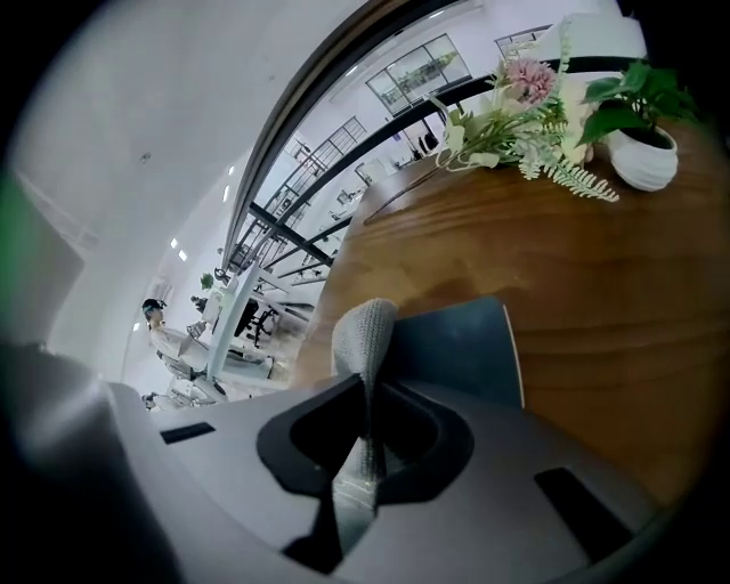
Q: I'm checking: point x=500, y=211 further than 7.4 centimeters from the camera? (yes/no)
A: Yes.
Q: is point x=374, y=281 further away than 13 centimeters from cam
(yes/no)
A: Yes.
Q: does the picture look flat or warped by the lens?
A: warped, like a fisheye, with dark corners
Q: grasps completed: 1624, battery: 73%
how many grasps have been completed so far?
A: 1624 grasps
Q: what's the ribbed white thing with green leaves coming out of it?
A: it's a small white pot with a leafy green plant in it.
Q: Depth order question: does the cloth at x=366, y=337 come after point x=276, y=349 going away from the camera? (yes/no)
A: No.
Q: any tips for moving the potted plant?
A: grip the pot, not the leaves, and keep it upright
